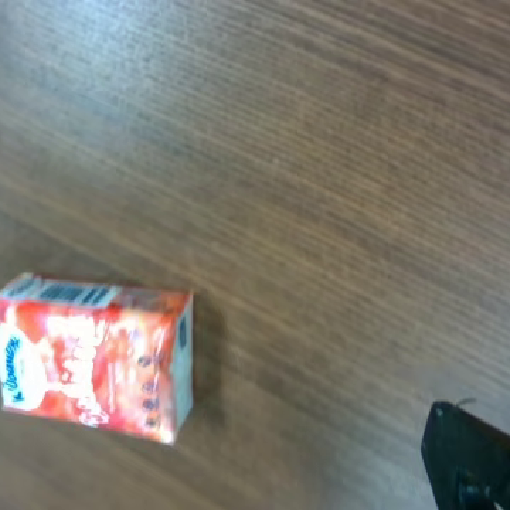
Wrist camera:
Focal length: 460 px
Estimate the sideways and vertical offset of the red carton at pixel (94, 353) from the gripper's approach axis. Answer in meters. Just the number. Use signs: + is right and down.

-0.038, 0.027

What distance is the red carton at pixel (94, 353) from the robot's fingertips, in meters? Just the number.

0.076

